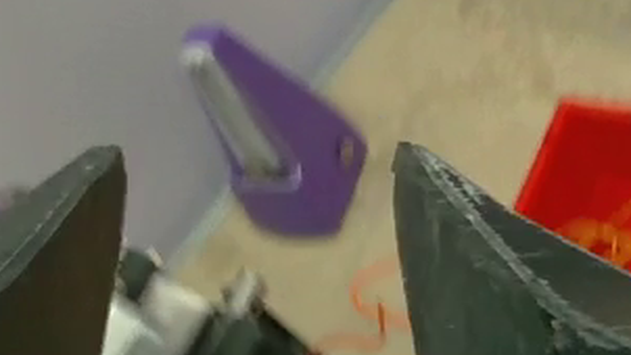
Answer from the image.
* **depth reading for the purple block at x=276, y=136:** 67.5 cm
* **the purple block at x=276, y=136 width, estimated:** 9.7 cm
